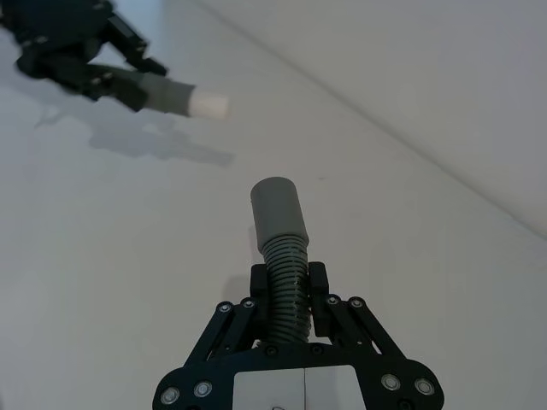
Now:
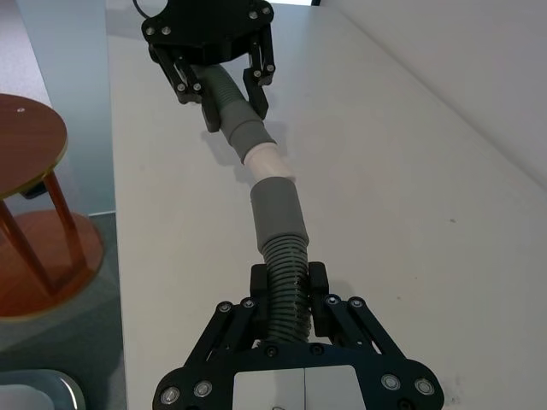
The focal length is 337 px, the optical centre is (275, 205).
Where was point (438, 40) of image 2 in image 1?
[255, 21]
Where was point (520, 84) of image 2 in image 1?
[330, 49]
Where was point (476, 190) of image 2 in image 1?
[318, 146]
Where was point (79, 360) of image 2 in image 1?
out of view
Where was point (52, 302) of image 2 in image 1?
out of view
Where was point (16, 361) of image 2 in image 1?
out of view
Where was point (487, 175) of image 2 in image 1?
[325, 132]
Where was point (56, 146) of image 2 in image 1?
out of view
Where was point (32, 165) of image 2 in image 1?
out of view
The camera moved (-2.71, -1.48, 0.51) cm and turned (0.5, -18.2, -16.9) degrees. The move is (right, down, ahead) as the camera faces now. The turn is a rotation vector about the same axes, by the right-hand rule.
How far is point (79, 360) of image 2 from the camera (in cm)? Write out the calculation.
Same point in image 1: out of view, so can't triangulate
Estimated depth ≈ 81.0 cm
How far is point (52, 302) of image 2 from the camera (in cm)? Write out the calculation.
Same point in image 1: out of view, so can't triangulate
Estimated depth ≈ 83.4 cm
